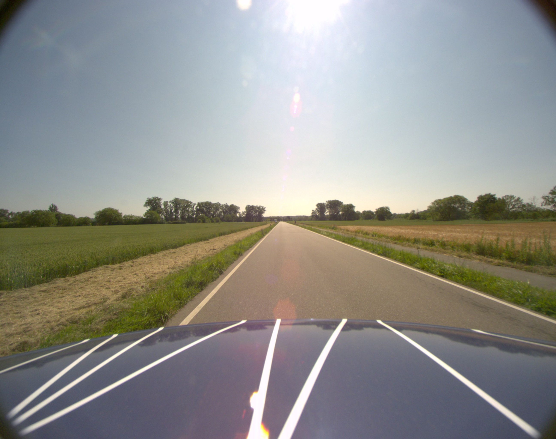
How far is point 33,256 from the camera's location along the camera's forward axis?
1020 centimetres

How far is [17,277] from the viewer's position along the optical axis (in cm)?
640

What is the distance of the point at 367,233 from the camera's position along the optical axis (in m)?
21.5

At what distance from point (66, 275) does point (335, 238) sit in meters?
15.9

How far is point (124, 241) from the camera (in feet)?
62.3

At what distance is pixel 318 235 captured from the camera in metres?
20.8

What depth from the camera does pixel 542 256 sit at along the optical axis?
7.15 meters

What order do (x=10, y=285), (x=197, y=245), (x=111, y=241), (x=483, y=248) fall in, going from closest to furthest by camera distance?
(x=10, y=285) → (x=483, y=248) → (x=197, y=245) → (x=111, y=241)

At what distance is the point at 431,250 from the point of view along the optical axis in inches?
424

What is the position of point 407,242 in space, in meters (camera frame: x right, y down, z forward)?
(9.52, 1.57, 14.51)

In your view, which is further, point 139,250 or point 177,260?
point 139,250

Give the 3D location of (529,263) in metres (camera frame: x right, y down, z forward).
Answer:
(9.33, 1.57, 7.27)

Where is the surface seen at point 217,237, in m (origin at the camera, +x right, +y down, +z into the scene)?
(-7.88, 2.03, 24.94)

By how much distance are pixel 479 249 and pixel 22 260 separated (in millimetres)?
21384

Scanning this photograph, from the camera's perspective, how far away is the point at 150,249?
1269cm

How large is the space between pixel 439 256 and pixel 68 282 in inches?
634

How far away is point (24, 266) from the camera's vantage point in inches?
284

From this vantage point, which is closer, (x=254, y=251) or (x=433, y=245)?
(x=254, y=251)

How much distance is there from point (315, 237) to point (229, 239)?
995cm

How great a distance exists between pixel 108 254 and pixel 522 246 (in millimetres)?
19917

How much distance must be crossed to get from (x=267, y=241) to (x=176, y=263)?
6908mm

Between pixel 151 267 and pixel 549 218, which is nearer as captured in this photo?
pixel 151 267

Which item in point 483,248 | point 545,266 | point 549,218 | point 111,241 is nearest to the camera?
point 545,266
